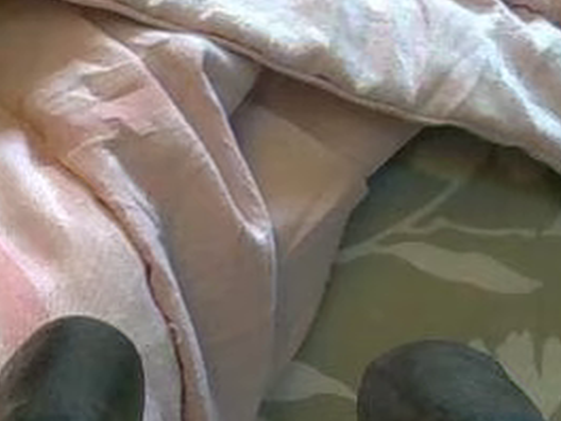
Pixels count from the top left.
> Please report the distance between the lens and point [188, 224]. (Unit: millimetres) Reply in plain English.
The depth of point [188, 224] is 192 mm.
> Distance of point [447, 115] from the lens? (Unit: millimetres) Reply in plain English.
Relative to the camera, point [447, 115] sits at a depth of 232 mm.
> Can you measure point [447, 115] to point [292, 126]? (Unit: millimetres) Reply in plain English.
Measured in 3D, the distance from point [447, 115] to point [292, 126] is 41 mm.
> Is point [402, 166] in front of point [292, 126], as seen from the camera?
no
